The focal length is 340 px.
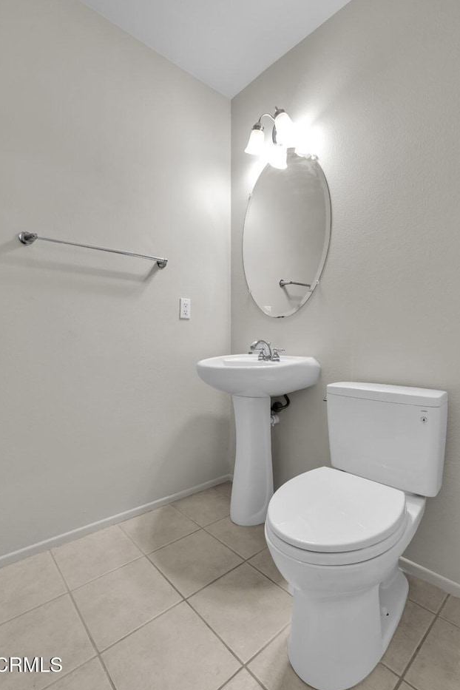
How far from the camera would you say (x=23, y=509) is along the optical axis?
133cm

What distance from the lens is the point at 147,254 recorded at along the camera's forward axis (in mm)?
1651

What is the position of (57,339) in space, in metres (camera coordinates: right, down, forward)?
(-0.70, -0.02, 1.39)

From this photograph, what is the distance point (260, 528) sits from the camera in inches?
60.3

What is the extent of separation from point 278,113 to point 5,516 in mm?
2022

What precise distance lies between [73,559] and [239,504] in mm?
694

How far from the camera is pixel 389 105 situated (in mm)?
1291

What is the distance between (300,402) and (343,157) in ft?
3.56

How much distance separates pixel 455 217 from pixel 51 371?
1.57m

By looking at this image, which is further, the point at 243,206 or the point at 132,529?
the point at 243,206

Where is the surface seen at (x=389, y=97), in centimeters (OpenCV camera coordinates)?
(60, -93, 129)

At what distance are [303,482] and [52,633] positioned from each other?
2.81 feet

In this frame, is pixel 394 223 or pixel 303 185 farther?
pixel 303 185

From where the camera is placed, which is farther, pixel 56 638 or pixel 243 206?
pixel 243 206

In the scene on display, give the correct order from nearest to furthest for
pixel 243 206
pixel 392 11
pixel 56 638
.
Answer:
pixel 56 638 < pixel 392 11 < pixel 243 206

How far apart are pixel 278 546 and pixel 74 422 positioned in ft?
3.28

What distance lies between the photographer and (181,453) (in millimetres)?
1812

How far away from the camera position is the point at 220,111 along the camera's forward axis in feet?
6.40

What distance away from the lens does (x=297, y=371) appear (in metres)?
1.41

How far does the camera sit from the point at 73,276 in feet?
4.68

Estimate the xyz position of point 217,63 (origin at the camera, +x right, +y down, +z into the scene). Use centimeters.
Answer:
(-6, -144, 175)

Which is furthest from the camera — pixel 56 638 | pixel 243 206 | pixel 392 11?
pixel 243 206

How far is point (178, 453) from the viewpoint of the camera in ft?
5.91
